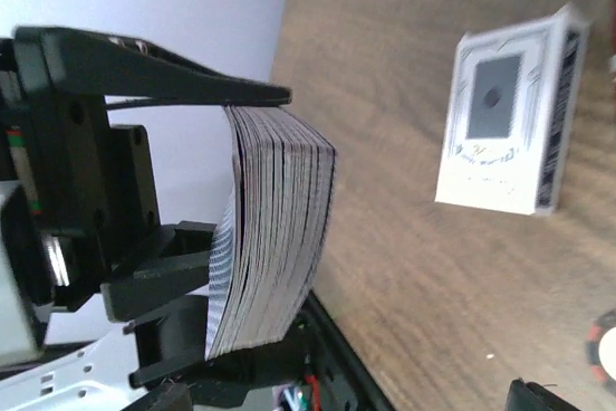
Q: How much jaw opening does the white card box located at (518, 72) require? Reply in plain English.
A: A gripper closing on the white card box located at (518, 72) needs an opening of about 6.7 cm.
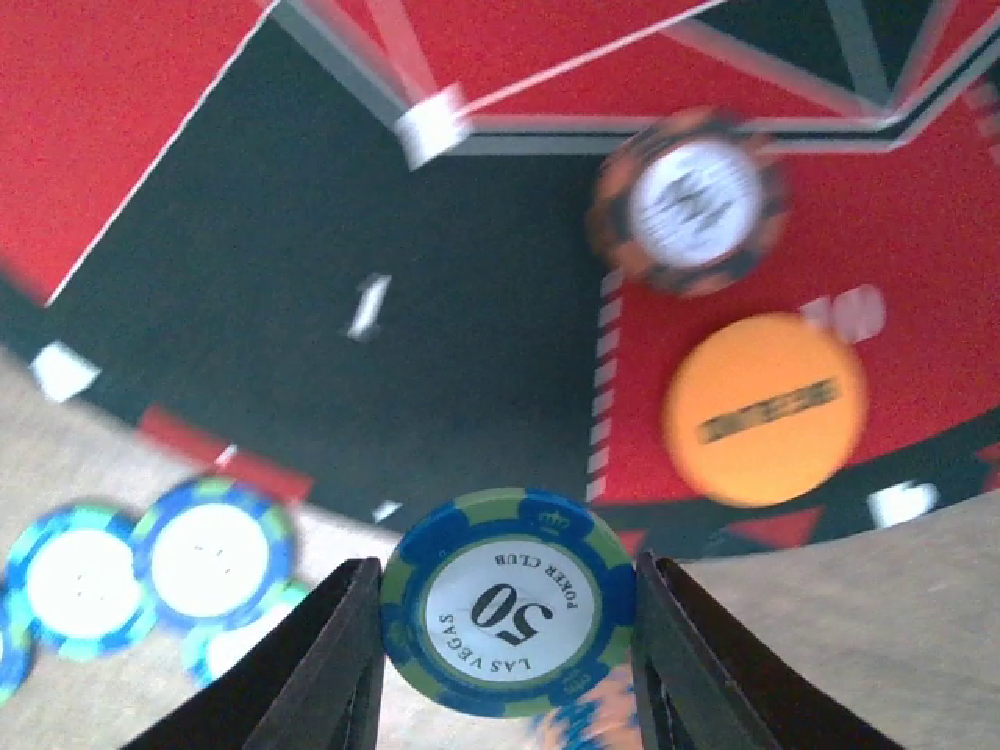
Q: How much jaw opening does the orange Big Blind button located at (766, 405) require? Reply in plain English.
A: A gripper closing on the orange Big Blind button located at (766, 405) needs an opening of about 5.5 cm.
